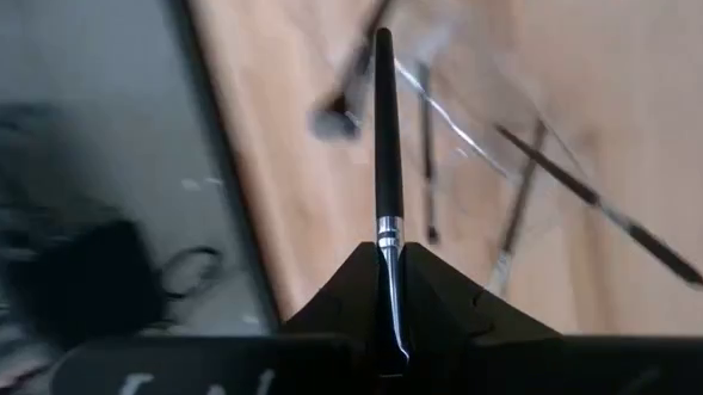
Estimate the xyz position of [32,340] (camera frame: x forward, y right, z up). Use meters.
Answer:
(1.915, -1.575, -0.708)

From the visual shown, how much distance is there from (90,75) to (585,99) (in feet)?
6.363

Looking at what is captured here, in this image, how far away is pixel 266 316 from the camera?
1.431ft

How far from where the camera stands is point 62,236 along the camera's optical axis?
94.09 inches

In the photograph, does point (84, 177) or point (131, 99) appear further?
point (84, 177)

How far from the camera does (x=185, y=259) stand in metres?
1.801

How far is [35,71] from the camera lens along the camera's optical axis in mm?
1872

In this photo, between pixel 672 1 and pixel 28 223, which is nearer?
pixel 672 1

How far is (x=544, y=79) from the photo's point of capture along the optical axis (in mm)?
242

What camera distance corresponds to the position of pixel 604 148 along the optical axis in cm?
23.7

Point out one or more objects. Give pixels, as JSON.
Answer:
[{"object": "long dark handle", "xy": [383, 86]}, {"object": "silver band", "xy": [386, 230]}]

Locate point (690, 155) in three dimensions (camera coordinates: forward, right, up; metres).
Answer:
(0.218, 0.195, 0.024)

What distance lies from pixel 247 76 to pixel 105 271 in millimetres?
2126

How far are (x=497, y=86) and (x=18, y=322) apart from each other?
2529 mm

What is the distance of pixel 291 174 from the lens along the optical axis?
371 mm

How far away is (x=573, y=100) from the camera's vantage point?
0.780ft

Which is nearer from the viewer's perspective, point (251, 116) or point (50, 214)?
point (251, 116)

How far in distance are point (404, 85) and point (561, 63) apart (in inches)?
4.14
